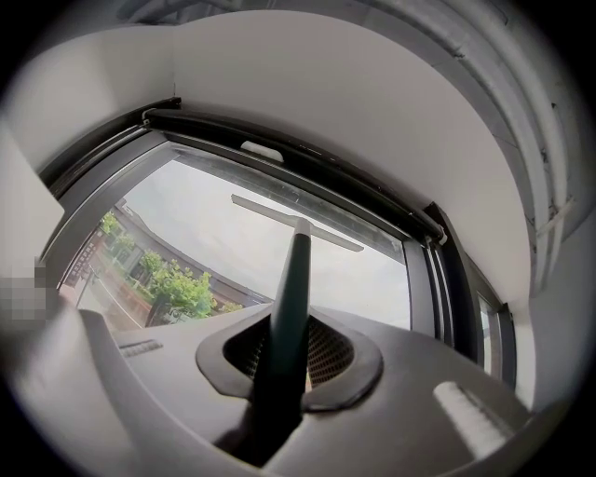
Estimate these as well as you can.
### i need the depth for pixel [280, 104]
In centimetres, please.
About 26 centimetres.

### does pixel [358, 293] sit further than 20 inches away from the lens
no

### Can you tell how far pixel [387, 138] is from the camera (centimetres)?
25 centimetres or so.

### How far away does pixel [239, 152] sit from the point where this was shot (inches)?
Its depth is about 9 inches.

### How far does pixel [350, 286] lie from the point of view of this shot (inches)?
9 inches, roughly.

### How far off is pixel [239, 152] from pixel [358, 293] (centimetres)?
33 centimetres

